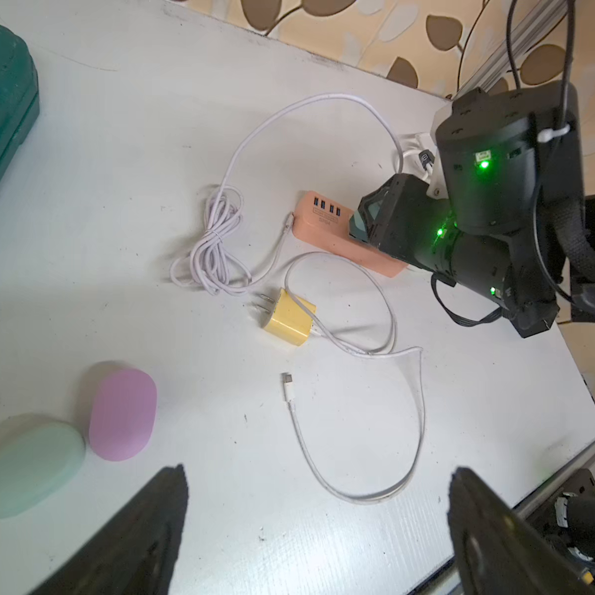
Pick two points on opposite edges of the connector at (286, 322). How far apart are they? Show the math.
True span ≈ 6.8 cm
Endpoints: (260, 294), (304, 342)
Apparent span = √((304 - 260)² + (342 - 294)²) = 65 px
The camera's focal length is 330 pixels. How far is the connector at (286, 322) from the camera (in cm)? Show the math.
Depth = focal length · true span / apparent span = 330 · 6.8 / 65 = 34.5 cm
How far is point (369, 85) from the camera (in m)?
0.629
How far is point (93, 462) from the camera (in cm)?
23.8
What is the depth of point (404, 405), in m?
0.388
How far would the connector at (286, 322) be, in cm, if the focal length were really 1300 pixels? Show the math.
Depth = focal length · true span / apparent span = 1300 · 6.8 / 65 = 136.0 cm
